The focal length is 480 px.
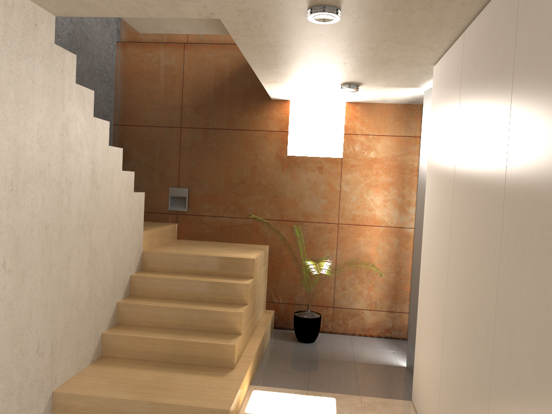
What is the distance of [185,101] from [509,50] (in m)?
3.93

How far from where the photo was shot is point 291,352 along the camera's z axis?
460cm

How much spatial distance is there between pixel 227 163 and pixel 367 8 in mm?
3053

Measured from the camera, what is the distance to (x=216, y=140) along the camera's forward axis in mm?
5307

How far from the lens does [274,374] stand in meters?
4.04

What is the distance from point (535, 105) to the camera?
66.4 inches

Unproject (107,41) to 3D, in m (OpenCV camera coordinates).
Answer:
(-1.83, -1.79, 5.18)

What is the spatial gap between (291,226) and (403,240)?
1207 mm

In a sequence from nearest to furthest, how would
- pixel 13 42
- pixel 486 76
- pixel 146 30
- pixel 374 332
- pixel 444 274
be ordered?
pixel 486 76
pixel 13 42
pixel 444 274
pixel 146 30
pixel 374 332

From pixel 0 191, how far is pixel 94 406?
4.84 ft

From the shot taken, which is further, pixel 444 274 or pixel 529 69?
pixel 444 274

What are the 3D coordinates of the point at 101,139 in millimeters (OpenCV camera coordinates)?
(-1279, -491, 3495)

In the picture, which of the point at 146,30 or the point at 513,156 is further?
the point at 146,30

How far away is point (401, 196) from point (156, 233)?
2.58 metres

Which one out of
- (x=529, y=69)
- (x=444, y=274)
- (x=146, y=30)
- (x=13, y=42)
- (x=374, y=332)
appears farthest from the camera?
(x=374, y=332)

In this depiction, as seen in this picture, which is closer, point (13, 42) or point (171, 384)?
point (13, 42)

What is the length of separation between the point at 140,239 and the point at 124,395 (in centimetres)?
161

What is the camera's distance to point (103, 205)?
3587 millimetres

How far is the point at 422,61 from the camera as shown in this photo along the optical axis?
3394 mm

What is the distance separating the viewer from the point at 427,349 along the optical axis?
10.4ft

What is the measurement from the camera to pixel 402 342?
5.07 metres

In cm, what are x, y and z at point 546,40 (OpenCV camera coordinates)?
(92, -57, 163)

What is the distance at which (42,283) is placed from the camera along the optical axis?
9.41ft
